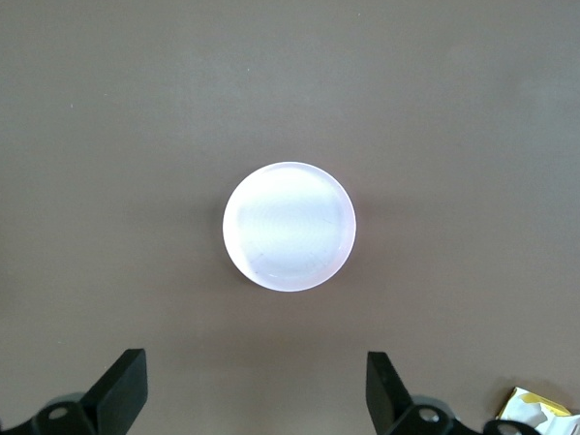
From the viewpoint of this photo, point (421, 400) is 60.1 centimeters away.
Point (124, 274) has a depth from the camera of 54.5 centimeters.
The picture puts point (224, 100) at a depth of 50.4 centimeters.
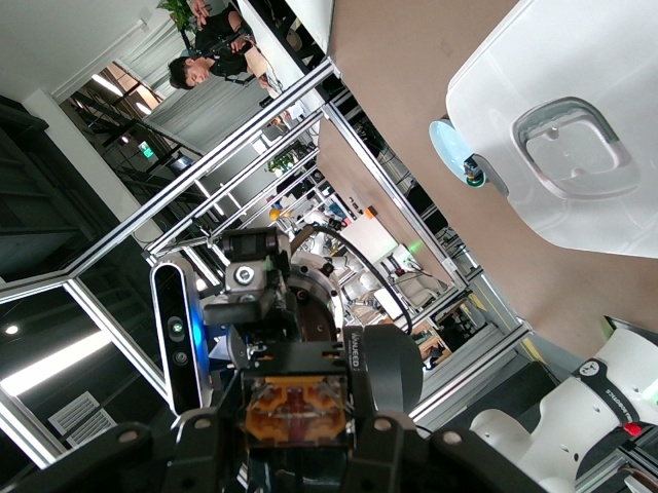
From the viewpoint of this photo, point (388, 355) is 29.2 centimeters away.
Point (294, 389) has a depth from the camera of 12.7 centimeters.
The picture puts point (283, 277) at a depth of 27.7 centimeters.
